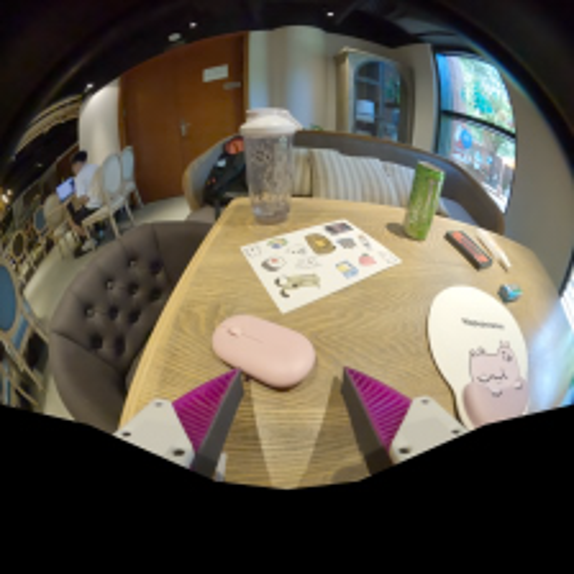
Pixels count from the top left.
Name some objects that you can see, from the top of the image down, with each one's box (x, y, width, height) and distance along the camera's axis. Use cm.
- clear plastic tumbler: [241, 108, 61, 118]; 28.4 cm
- black backpack: [202, 136, 47, 82]; 100.5 cm
- striped cushion: [310, 149, 105, 59]; 100.3 cm
- striped cushion: [292, 149, 21, 48]; 114.4 cm
- green can: [405, 161, 41, 80]; 29.0 cm
- sticker sheet: [241, 220, 159, 93]; 31.4 cm
- pink computer mouse: [213, 315, 102, 75]; 18.5 cm

